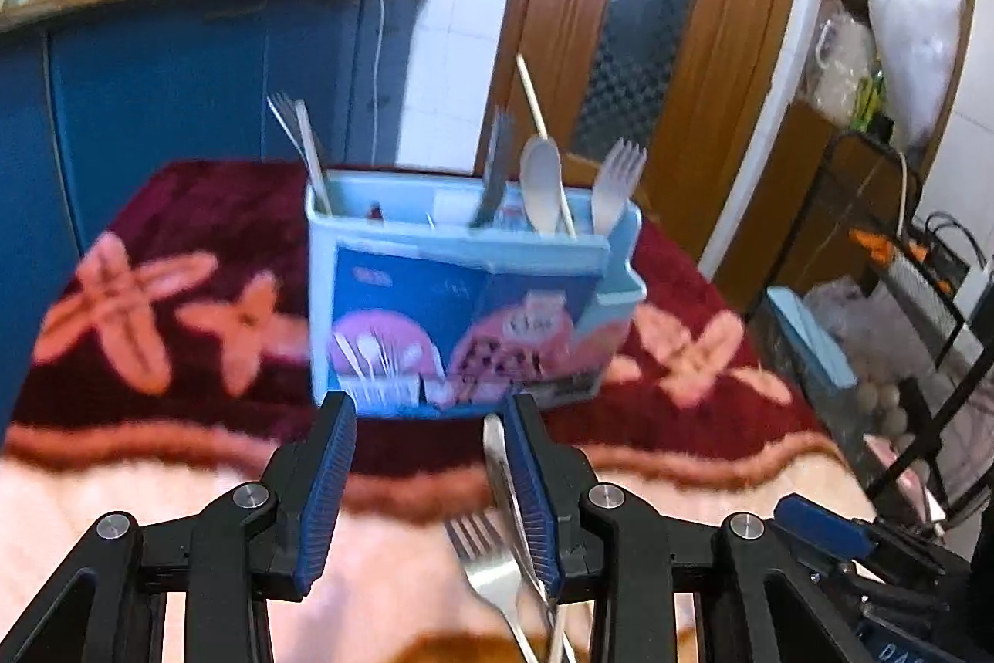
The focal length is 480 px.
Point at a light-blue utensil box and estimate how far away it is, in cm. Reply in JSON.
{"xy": [434, 315], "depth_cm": 21.4}
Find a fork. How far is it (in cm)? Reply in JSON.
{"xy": [489, 566], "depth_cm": 19.0}
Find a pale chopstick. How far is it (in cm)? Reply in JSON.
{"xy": [532, 96], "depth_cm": 27.5}
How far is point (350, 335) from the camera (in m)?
0.222
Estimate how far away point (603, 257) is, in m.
0.219
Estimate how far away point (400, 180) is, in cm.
25.9
